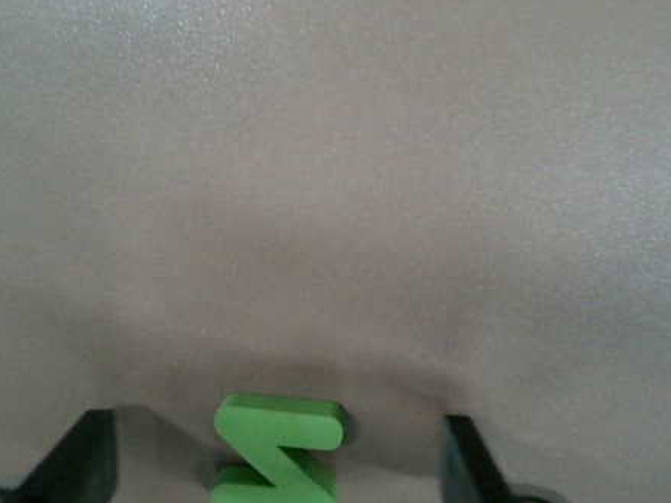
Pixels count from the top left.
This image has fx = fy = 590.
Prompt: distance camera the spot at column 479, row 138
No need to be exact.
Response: It's about 14 cm away.

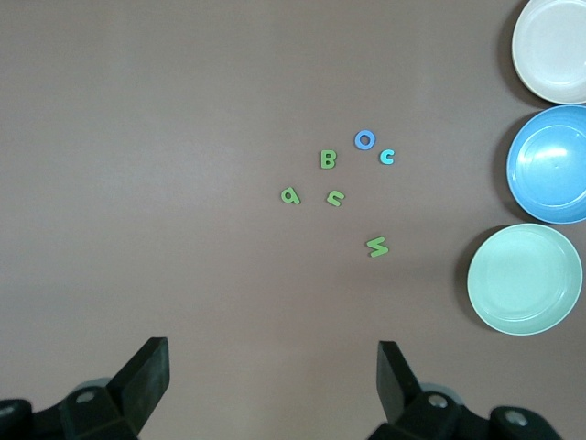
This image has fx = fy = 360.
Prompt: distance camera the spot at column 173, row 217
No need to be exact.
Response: It's about 63 cm away.

